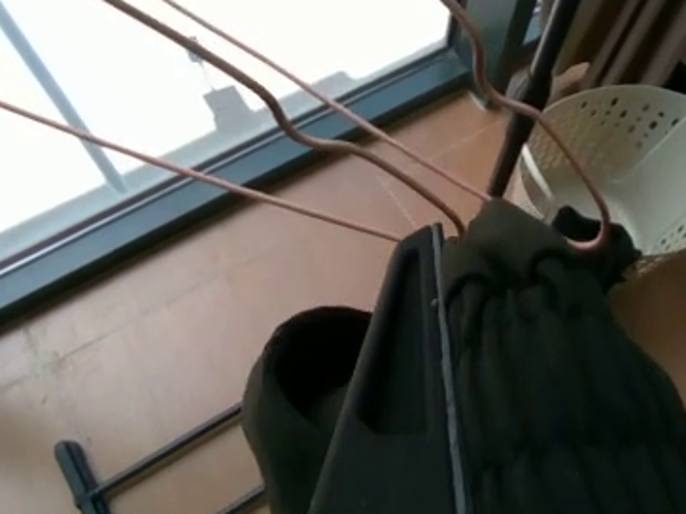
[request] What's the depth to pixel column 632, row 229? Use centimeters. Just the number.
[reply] 141.5
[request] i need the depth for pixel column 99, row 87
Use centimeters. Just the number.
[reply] 117.9
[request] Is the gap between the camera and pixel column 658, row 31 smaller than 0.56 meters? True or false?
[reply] false
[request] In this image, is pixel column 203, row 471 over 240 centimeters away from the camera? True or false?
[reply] false
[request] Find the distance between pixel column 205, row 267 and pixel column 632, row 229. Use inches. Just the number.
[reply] 39.2
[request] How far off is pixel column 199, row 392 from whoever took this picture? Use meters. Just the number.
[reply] 1.287
